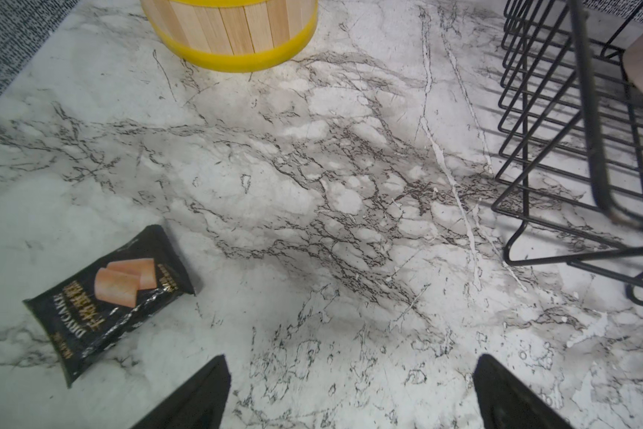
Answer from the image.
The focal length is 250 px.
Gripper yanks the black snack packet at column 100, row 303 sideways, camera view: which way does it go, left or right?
Right
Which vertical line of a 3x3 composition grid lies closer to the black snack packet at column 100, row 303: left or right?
Left
